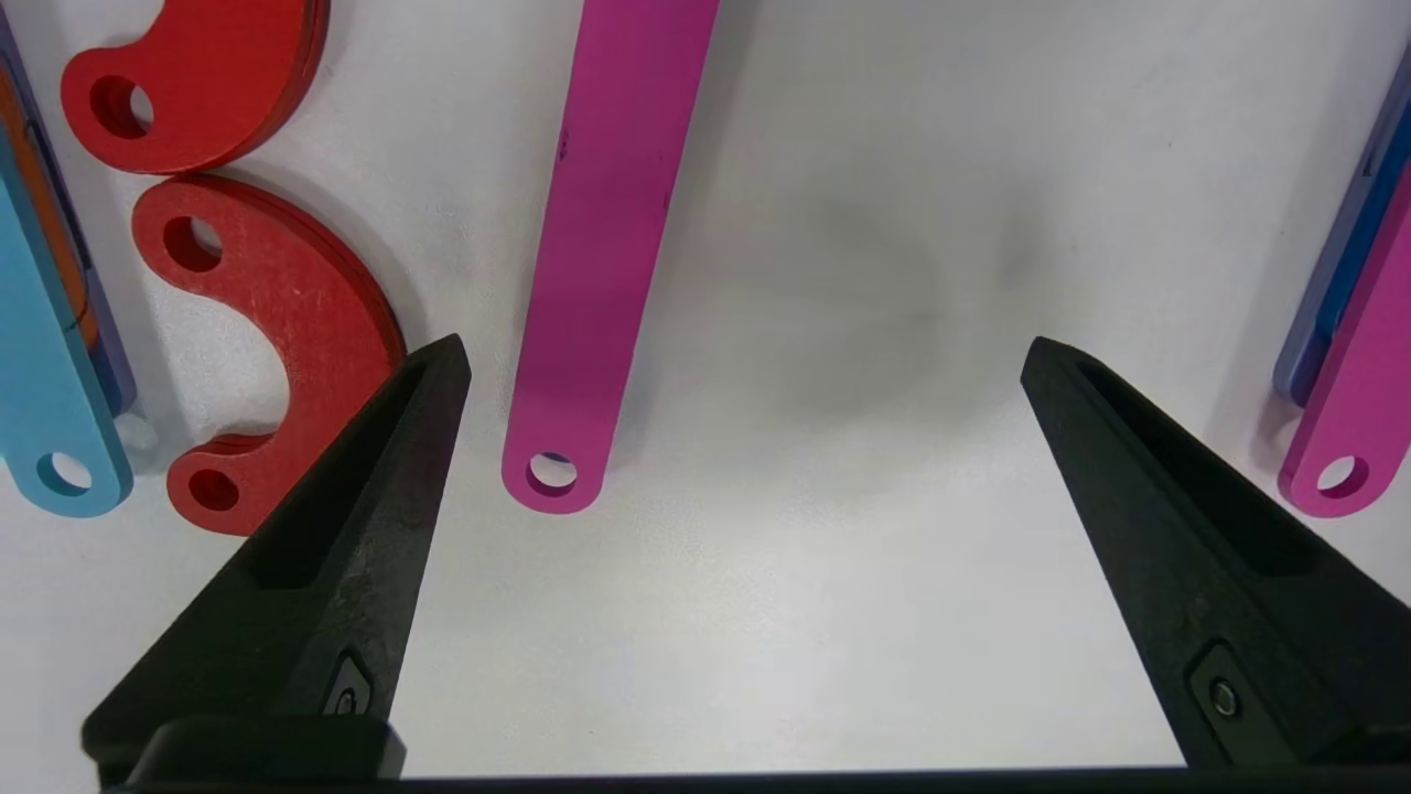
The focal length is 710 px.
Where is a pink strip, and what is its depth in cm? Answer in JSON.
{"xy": [606, 254], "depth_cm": 12.2}
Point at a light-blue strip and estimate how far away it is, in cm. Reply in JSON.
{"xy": [44, 364], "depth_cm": 12.7}
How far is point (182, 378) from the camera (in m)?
0.140
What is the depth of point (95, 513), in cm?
13.9
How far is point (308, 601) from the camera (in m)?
0.071
